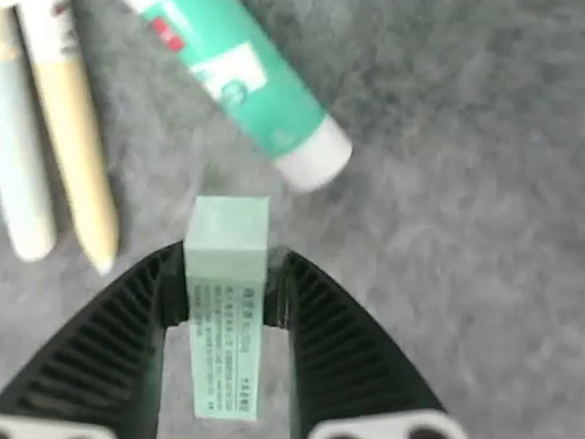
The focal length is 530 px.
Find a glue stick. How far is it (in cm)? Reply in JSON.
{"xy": [217, 52], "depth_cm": 12.4}
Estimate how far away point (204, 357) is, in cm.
13.3
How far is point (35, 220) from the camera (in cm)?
15.6
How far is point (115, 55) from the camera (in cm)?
14.3
